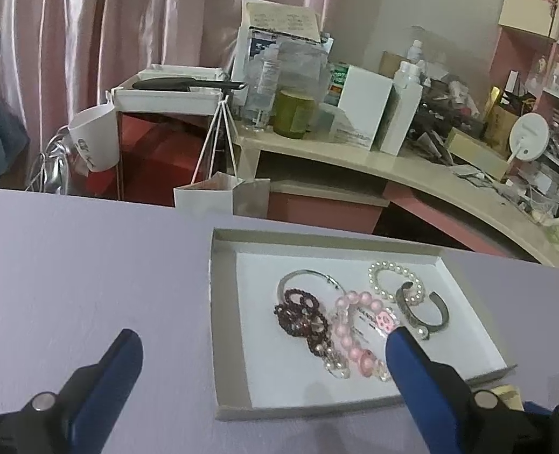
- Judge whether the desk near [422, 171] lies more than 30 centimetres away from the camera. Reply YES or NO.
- YES
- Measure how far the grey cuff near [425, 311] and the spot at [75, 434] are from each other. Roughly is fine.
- 35 centimetres
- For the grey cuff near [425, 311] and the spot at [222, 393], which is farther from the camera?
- the grey cuff near [425, 311]
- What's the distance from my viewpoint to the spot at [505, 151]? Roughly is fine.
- 91 centimetres
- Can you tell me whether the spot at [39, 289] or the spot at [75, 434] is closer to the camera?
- the spot at [75, 434]
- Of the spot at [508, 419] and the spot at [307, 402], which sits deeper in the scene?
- the spot at [307, 402]
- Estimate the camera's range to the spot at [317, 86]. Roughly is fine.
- 70 centimetres
